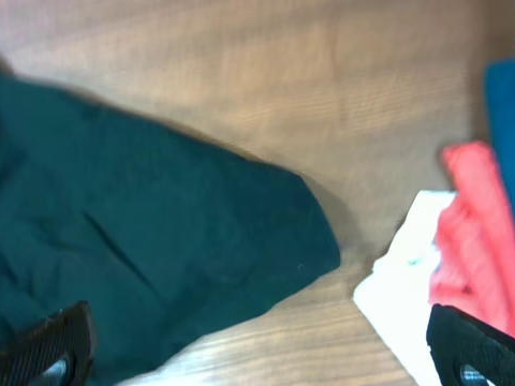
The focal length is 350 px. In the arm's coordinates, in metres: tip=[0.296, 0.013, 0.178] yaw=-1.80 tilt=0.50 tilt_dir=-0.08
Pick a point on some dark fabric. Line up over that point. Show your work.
Dark fabric: at (96, 209)
Where the gripper would land: (288, 249)
Gap right in the image ≈ -0.169 m
Gap up in the image ≈ 0.032 m
Image right, in the arm's axes = (cos(yaw), sin(yaw)) = (cos(-1.80), sin(-1.80)) = (-0.227, -0.974)
Image up, in the arm's axes = (-sin(yaw), cos(yaw)) = (0.974, -0.227)
Move = gap right × image right + gap up × image up = -0.169 × (-0.227, -0.974) + 0.032 × (0.974, -0.227) = (0.070, 0.157) m
Goal = tip + move = (0.296, 0.013) + (0.070, 0.157) = (0.366, 0.170) m
Distance to move = √(0.070² + 0.157²) = 0.172 m
Lined up already (within 0.02 m)? 0.172 ≥ 0.02, so no
